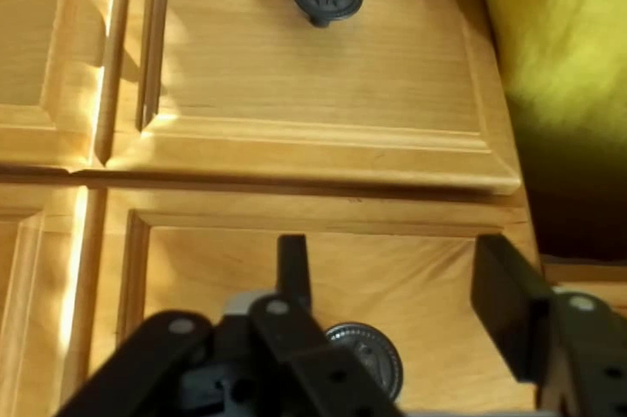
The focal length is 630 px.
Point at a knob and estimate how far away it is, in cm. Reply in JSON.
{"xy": [378, 353], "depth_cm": 20.3}
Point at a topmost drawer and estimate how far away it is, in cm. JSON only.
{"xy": [218, 267], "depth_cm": 22.7}
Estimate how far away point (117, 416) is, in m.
0.094
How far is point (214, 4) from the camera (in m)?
0.279
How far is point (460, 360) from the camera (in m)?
0.226
